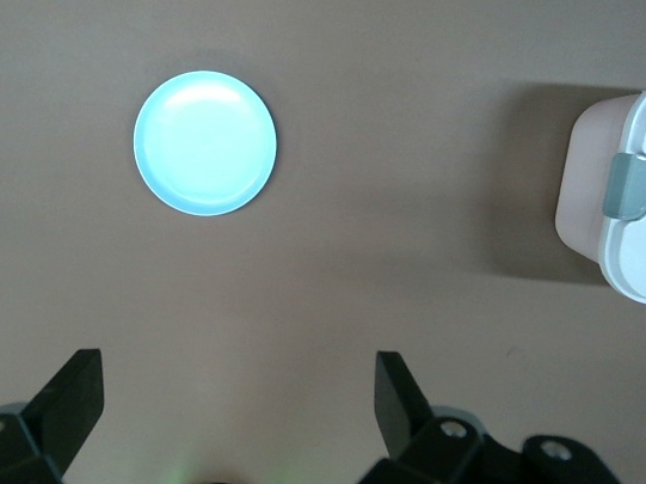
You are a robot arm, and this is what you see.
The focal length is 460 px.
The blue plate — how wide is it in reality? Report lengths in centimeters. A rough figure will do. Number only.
18
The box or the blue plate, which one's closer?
box
